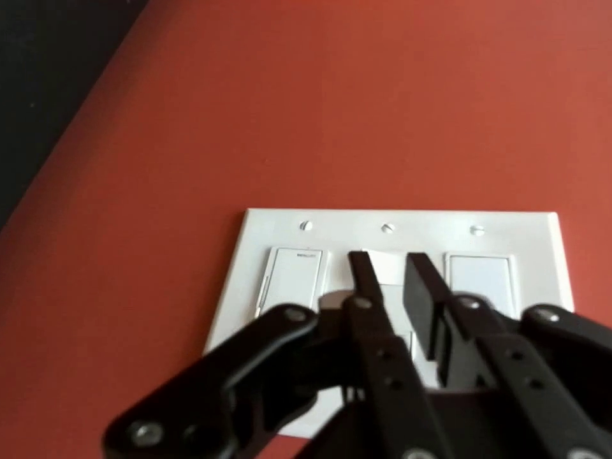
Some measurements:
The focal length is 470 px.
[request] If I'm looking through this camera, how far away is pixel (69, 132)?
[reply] ~340mm
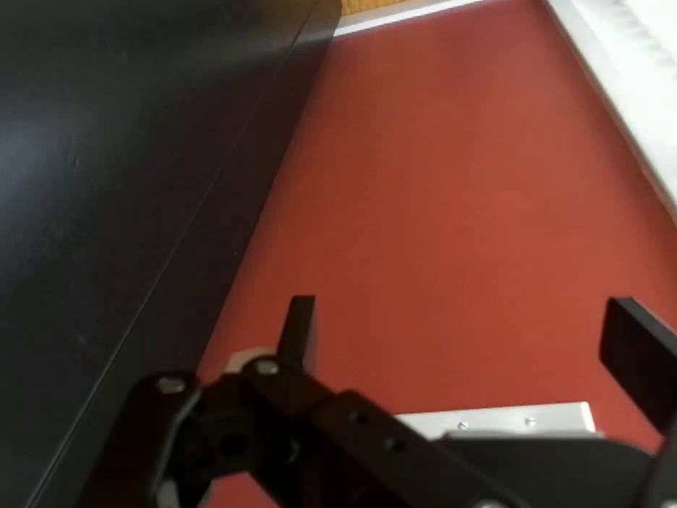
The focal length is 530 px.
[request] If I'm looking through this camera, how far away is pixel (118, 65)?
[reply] ~404mm
